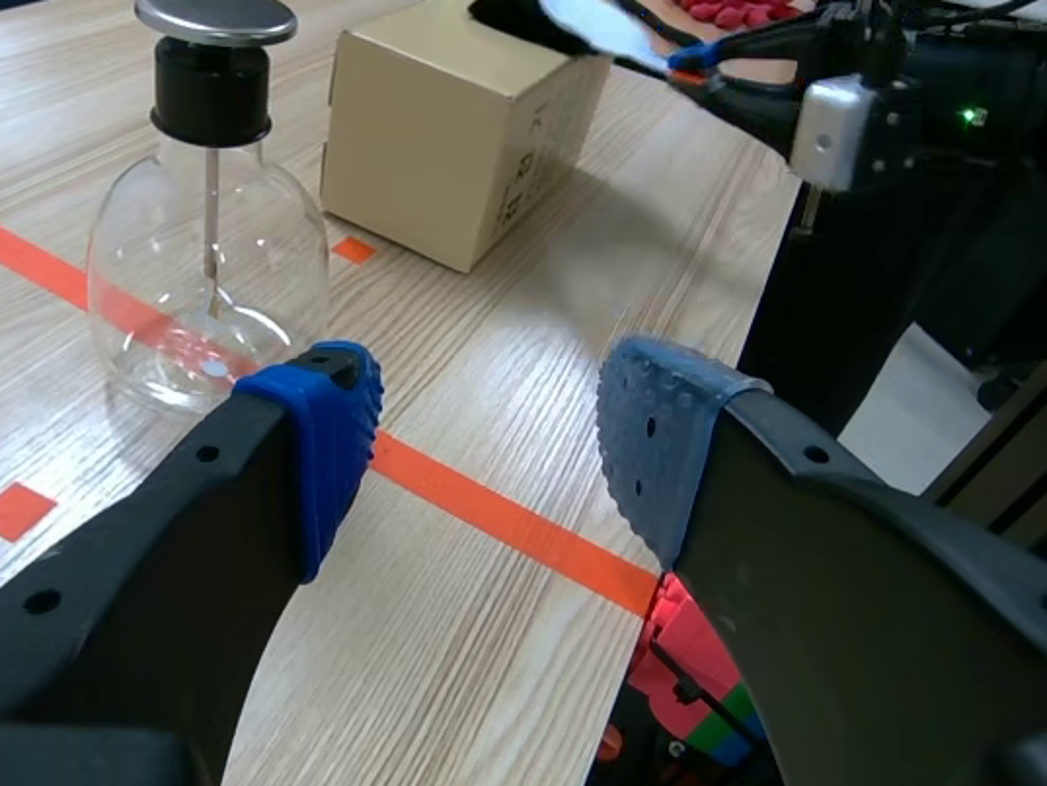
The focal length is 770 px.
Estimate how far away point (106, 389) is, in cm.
31.9
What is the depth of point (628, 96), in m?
0.656
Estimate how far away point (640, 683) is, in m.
0.280
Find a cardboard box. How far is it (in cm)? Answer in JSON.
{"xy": [459, 117], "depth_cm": 36.7}
